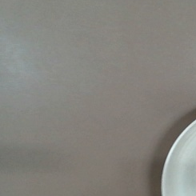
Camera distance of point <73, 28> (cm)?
approx. 38.1 centimeters
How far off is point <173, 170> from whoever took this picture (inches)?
approx. 14.3 inches
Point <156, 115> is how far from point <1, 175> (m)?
approx. 0.207 meters
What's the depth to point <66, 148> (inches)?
approx. 15.3 inches
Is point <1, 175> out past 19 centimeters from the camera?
yep
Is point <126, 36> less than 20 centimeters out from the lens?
nope
